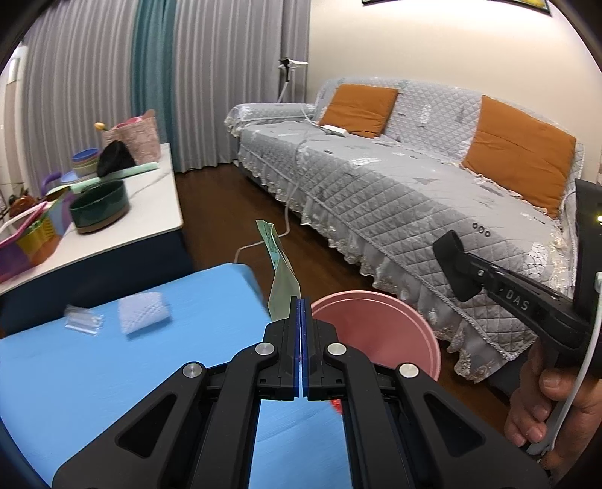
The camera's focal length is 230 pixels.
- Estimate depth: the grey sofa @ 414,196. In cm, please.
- approx. 53.2 centimetres
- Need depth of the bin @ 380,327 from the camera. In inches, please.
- approx. 16.8 inches
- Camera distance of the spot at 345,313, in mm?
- approx. 427 millimetres
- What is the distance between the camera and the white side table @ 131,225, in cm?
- approx. 33.1 centimetres
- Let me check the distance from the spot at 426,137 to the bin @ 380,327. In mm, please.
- approx. 1076 millimetres
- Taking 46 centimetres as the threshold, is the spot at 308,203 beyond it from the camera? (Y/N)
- Y
